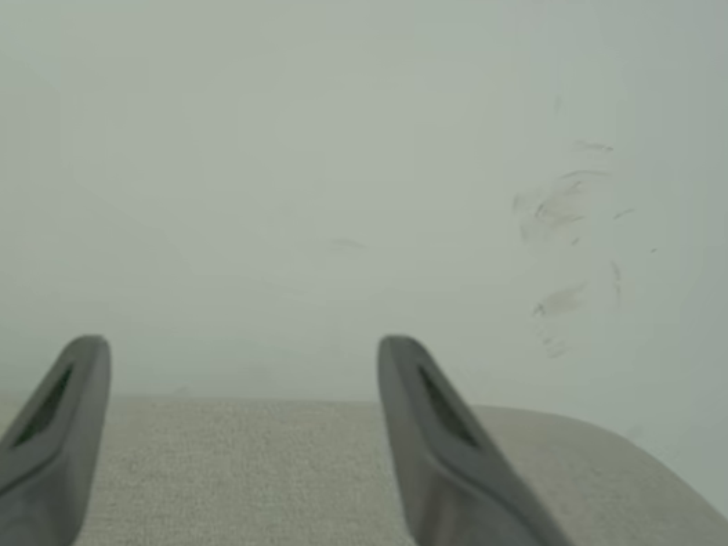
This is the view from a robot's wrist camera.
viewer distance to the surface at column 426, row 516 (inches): 3
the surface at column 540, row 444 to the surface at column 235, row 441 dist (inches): 8
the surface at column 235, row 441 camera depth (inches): 16
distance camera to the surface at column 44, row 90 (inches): 21
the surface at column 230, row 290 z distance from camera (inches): 24
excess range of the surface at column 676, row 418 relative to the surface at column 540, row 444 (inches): 12
